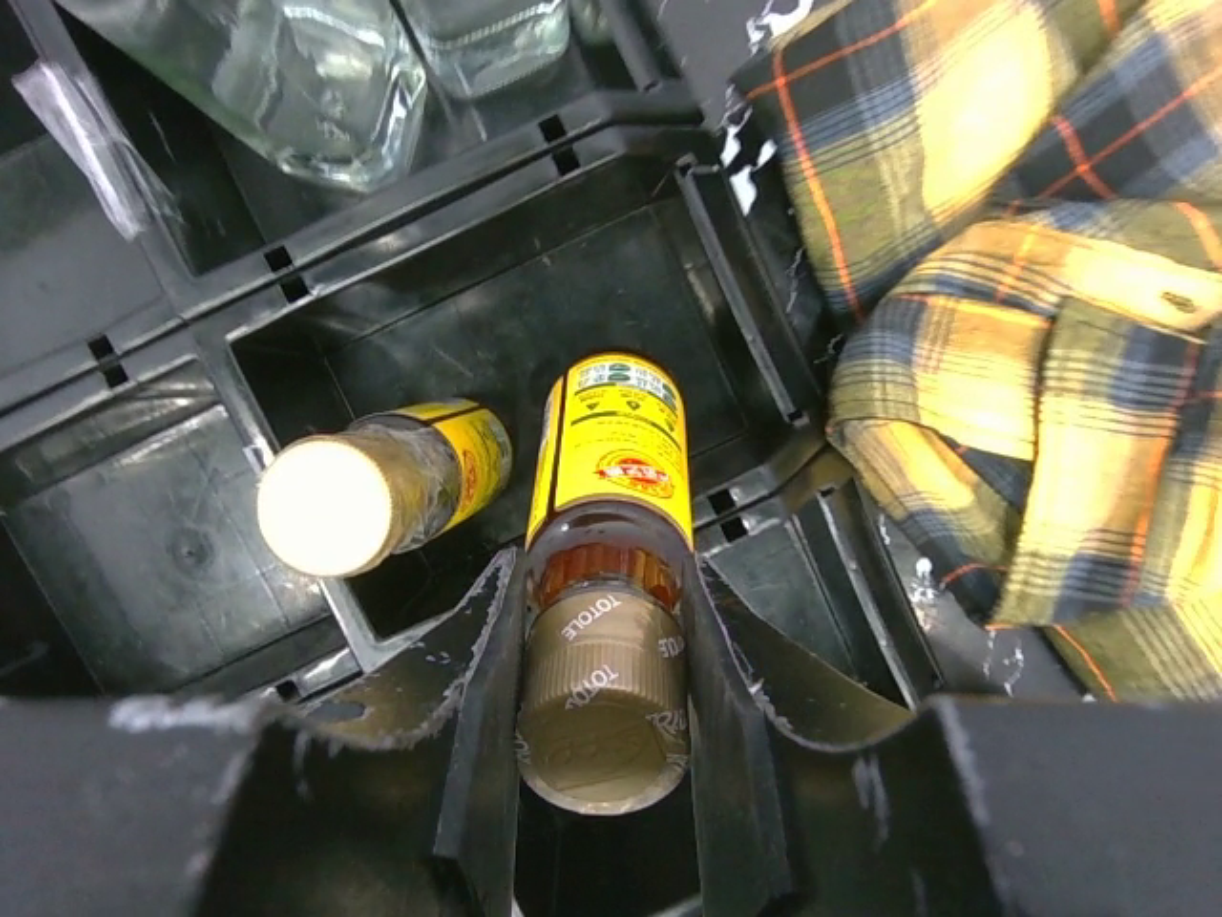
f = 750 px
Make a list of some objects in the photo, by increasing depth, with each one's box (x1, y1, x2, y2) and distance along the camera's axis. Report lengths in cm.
clear glass bottle: [516, 353, 693, 816]; 10.8 cm
clear glass bottle: [256, 399, 512, 577]; 14.8 cm
clear glass bottle: [57, 0, 426, 191]; 23.8 cm
plaid shirt: [739, 0, 1222, 699]; 26.2 cm
black plastic crate: [10, 0, 699, 315]; 27.1 cm
black plastic crate: [514, 779, 703, 917]; 27.5 cm
black plastic crate: [0, 4, 172, 411]; 29.7 cm
black plastic crate: [197, 134, 806, 669]; 29.7 cm
black plastic crate: [0, 334, 344, 693]; 31.0 cm

